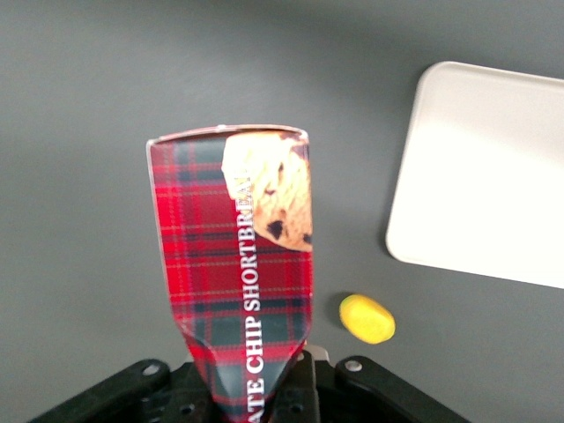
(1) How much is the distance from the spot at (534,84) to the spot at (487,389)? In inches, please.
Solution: Straight line: 17.0 in.
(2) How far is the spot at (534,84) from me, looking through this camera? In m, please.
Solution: Roughly 0.426 m.
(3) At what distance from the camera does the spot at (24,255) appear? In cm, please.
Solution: Somewhere near 50.1 cm.
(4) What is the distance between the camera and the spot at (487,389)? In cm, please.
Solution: Estimated at 50.8 cm.
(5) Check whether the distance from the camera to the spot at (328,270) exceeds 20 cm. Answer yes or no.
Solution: Yes
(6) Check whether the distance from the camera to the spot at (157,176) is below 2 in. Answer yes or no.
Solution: No
